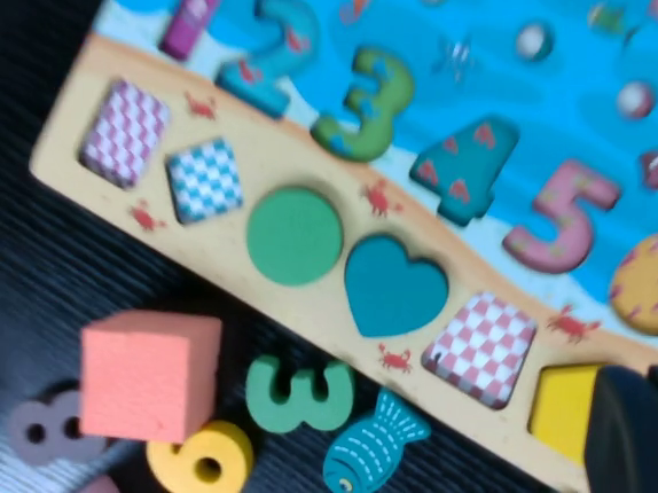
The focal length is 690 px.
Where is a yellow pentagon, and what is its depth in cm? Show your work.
Pixel: (562, 406)
Opposite edges: (555, 450), (570, 366)
Size in pixels = sqrt((570 - 555)^2 + (450 - 366)^2) = 85 px
Actual size ≈ 2.9 cm
Depth = focal length * actual size / size in pixels = 690 * 2.9 / 85 = 23.5 cm
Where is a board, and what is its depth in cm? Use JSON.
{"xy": [504, 92], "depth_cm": 24.0}
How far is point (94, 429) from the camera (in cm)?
23.6
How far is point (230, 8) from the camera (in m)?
0.246
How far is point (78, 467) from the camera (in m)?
0.264
